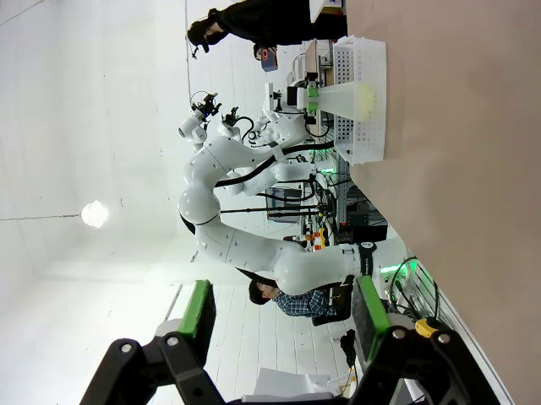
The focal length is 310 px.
| the spot at (x=375, y=155) camera depth | 25.9 in |
| 3D distance between the spot at (x=349, y=18) and the spot at (x=141, y=324) | 137.6 in |
| depth gap the spot at (x=123, y=291) vs the spot at (x=406, y=382) | 118.3 in |
| depth to the spot at (x=141, y=324) | 122.5 in |
